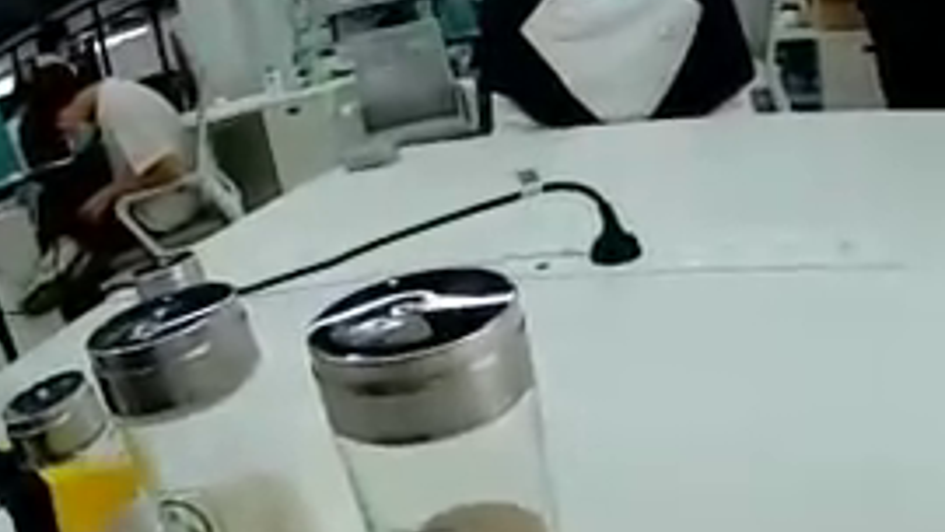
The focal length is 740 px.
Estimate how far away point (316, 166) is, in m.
3.41
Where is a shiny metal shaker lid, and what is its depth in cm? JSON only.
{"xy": [421, 358], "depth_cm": 15.8}
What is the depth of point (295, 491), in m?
0.24
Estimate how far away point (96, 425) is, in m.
0.27
